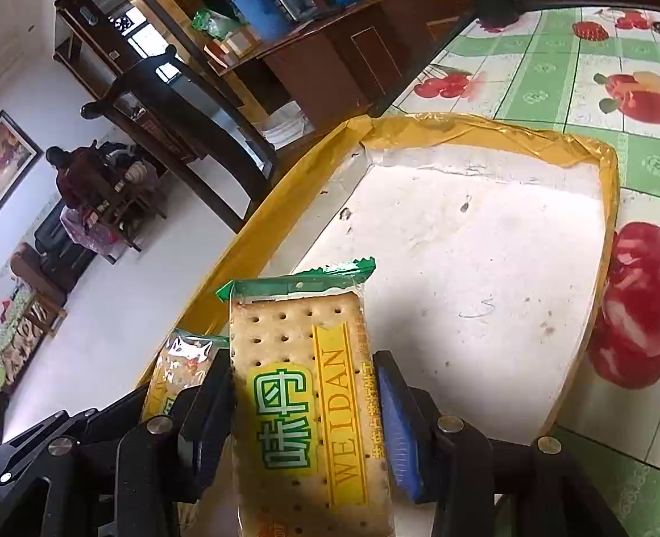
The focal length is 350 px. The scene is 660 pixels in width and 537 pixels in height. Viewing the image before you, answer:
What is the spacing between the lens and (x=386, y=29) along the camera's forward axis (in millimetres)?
1074

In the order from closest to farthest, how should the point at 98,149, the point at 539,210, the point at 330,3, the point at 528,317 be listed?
the point at 528,317 < the point at 539,210 < the point at 330,3 < the point at 98,149

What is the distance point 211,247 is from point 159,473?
82.81 inches

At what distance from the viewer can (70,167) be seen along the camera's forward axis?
2177 mm

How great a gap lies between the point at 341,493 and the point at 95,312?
3.271 m

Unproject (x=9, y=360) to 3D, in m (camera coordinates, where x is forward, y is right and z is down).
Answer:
(2.844, -3.911, 1.167)

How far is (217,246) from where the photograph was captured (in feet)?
6.604

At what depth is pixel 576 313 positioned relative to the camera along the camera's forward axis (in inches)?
4.92

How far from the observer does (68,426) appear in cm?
12.5

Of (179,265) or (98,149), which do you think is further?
(98,149)

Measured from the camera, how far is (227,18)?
1428 millimetres

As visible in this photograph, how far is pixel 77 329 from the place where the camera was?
8.672 ft

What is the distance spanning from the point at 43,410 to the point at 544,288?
3.512 meters

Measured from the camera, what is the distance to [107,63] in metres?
2.522

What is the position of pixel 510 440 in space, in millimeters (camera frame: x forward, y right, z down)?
(111, 72, 66)

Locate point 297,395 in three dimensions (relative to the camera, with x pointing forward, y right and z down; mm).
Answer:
(101, -10, 39)

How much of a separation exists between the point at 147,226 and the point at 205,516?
3.297 metres

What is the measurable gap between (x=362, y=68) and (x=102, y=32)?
2.986 meters

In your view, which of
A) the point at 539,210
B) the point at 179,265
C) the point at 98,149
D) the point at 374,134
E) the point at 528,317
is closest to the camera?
the point at 528,317

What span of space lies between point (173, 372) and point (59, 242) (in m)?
4.392

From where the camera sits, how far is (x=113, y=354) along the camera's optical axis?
197.4cm

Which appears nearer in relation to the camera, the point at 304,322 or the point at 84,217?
the point at 304,322

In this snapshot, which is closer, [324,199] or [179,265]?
[324,199]
